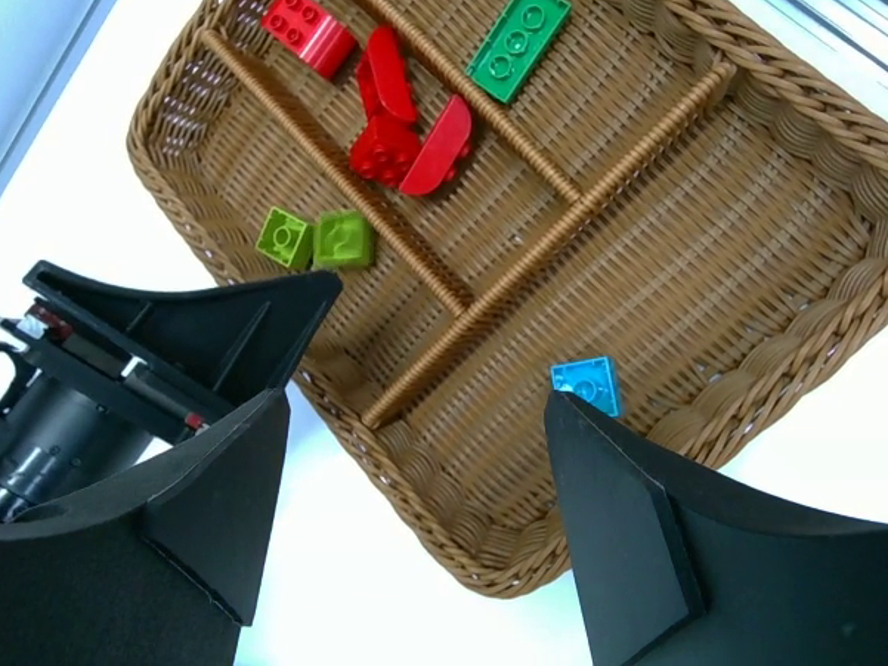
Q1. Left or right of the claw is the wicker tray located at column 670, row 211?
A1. Pretty sure it's right.

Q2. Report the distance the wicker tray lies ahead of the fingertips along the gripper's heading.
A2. 17.0cm.

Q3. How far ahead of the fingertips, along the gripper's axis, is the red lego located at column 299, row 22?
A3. About 29.6cm along the axis.

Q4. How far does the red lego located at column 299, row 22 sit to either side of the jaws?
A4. Maybe 7.4cm to the left.

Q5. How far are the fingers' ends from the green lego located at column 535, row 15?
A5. Estimated at 27.9cm.

